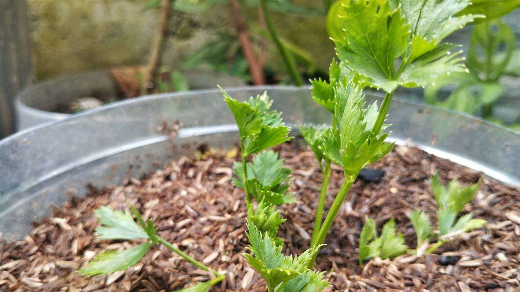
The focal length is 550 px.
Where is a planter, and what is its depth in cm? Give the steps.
Location: (89, 86)
Opposite edges: (14, 103), (242, 80)
Size in the image = √((242 − 14)² + (103 − 80)²) = 229 px
Physical size ≈ 20.1 cm
Depth = focal length × physical size ÷ size in the image = 550 × 20.1 ÷ 229 = 48.3 cm
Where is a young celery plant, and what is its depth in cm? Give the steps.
Location: (267, 198)
Opposite edges: (249, 99), (288, 291)
Size in the image = √((288 − 249)² + (291 − 99)²) = 196 px
Physical size ≈ 8.3 cm
Depth = focal length × physical size ÷ size in the image = 550 × 8.3 ÷ 196 = 23.3 cm
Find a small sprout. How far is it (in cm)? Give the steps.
Location: (136, 252)
Opposite edges: (96, 232), (223, 278)
Size in the image = √((223 − 96)² + (278 − 232)²) = 135 px
Physical size ≈ 5.8 cm
Depth = focal length × physical size ÷ size in the image = 550 × 5.8 ÷ 135 = 23.6 cm
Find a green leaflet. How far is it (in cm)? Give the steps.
Location: (354, 132)
Opposite edges: (350, 81), (356, 174)
Size in the image = √((356 − 350)² + (174 − 81)²) = 93 px
Physical size ≈ 3.5 cm
Depth = focal length × physical size ÷ size in the image = 550 × 3.5 ÷ 93 = 20.7 cm
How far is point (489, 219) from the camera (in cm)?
27.8
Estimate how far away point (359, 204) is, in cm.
29.5
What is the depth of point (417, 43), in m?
0.201
